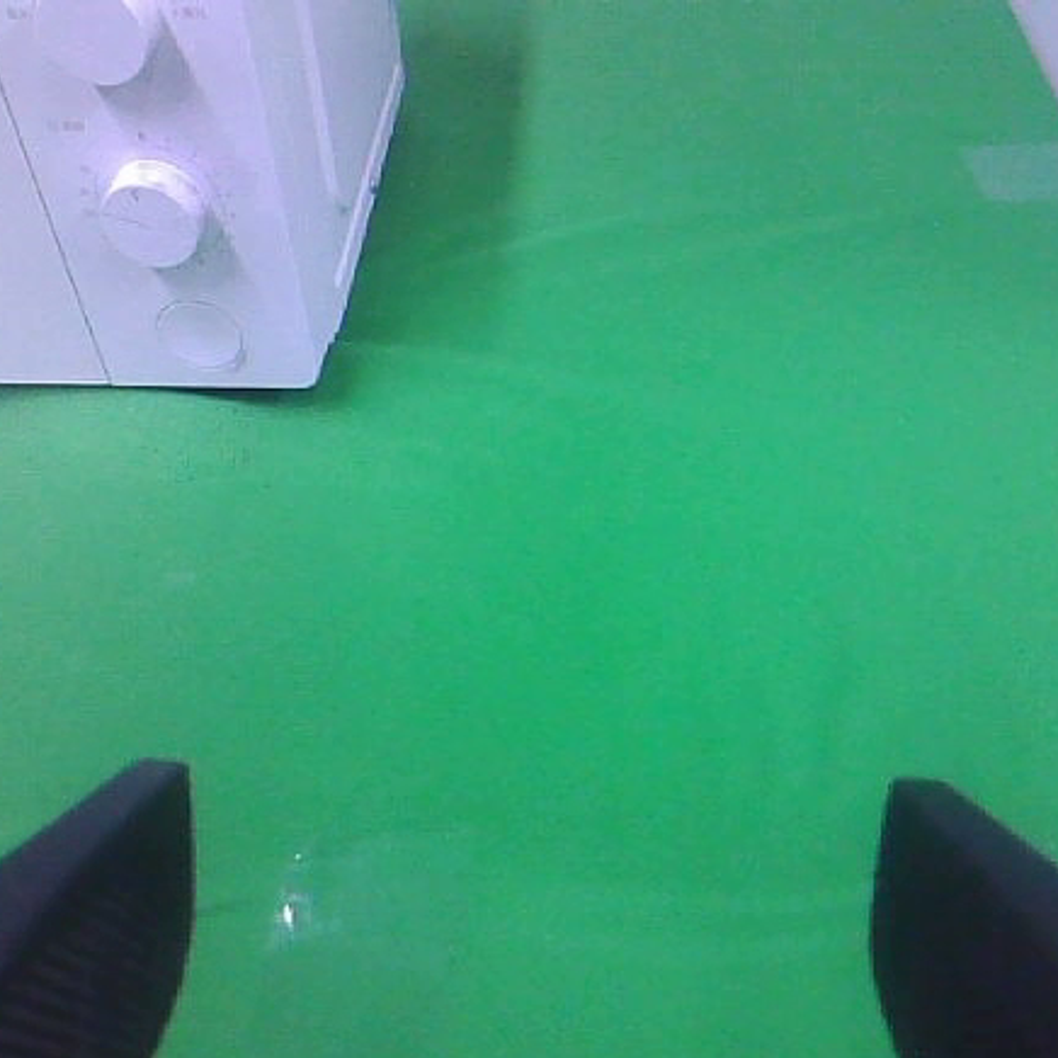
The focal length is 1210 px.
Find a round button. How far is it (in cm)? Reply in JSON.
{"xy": [197, 328], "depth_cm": 50.4}
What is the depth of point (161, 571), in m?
0.48
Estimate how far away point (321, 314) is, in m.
0.52
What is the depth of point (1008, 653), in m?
0.45
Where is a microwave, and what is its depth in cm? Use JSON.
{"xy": [30, 192], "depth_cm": 46.2}
